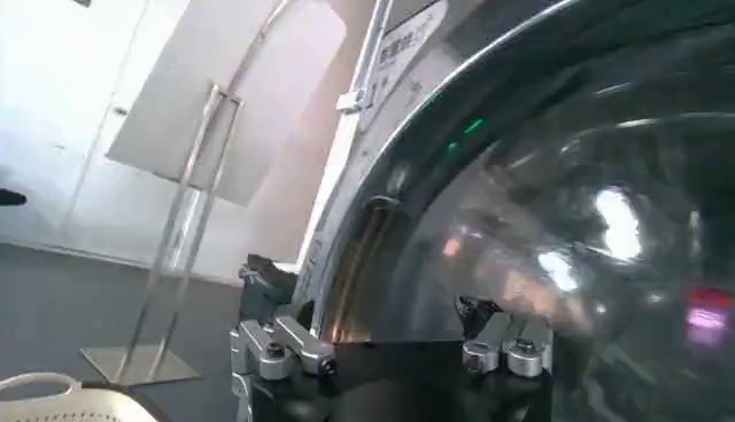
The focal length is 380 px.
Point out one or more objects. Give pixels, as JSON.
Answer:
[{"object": "dryer door", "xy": [550, 231]}]

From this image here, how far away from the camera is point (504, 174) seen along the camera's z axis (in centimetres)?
25.7

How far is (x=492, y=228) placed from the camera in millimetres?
269
